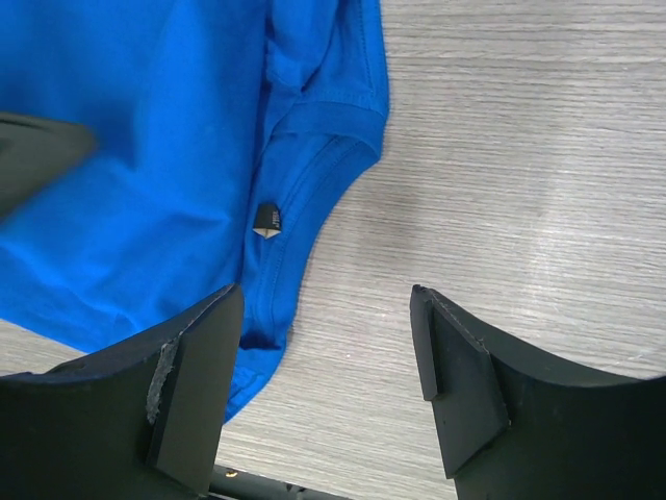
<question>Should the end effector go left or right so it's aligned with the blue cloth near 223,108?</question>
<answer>left</answer>
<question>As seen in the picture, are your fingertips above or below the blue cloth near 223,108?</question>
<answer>below</answer>
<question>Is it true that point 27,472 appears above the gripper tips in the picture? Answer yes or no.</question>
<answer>no</answer>
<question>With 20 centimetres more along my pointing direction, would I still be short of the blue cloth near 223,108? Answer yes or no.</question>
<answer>no</answer>
